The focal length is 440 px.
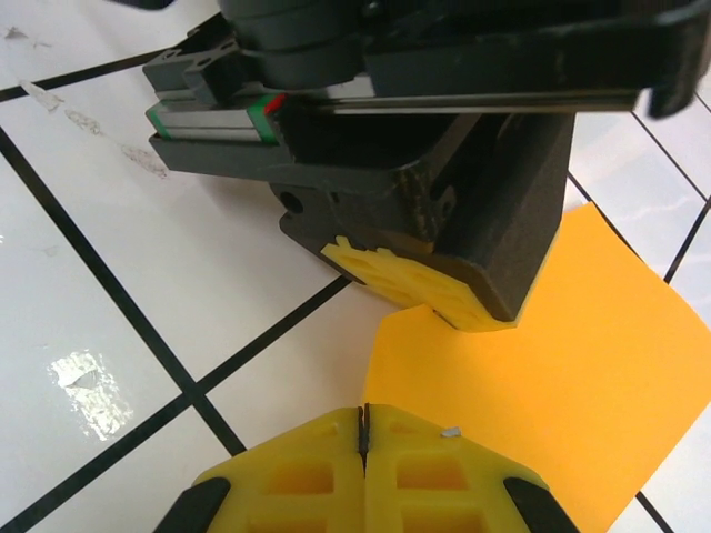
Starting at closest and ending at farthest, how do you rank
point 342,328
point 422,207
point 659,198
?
point 422,207 → point 342,328 → point 659,198

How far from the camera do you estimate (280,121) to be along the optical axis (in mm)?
70

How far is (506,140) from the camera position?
0.09 metres

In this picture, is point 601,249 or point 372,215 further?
point 601,249

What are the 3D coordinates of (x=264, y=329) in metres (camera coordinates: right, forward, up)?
(-0.026, 0.129, -0.017)

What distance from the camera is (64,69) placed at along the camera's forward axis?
13.4 centimetres

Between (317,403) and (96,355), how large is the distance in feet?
0.20

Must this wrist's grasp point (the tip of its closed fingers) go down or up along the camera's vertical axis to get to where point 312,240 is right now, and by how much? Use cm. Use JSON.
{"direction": "up", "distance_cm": 4.2}

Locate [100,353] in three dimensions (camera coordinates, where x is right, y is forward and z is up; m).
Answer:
(-0.064, 0.110, -0.021)

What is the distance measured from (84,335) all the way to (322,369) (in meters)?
0.06

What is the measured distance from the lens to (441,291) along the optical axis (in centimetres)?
10.0

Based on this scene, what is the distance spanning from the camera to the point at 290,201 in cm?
9.7

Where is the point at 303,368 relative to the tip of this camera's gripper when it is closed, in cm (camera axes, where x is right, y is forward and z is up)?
(-1.7, 3.6, 0.6)

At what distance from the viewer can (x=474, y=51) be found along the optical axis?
0.05m

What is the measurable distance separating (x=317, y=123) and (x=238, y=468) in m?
0.06

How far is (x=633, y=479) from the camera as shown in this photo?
15.6 cm

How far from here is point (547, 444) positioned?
0.15 meters

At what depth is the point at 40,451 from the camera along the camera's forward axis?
98 millimetres

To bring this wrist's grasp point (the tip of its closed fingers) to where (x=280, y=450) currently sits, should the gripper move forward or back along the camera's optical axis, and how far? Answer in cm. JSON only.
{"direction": "back", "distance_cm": 2.1}

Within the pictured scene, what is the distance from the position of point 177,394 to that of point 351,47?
0.308ft

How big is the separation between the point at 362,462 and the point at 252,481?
0.02 m

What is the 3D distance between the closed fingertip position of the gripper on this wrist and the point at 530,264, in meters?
0.05

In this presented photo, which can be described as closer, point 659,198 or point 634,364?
point 634,364

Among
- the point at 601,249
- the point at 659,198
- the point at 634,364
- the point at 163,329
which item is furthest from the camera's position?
the point at 659,198

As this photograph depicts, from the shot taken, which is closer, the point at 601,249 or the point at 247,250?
the point at 247,250

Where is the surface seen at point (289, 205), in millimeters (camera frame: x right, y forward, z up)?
(-15, 98, 15)
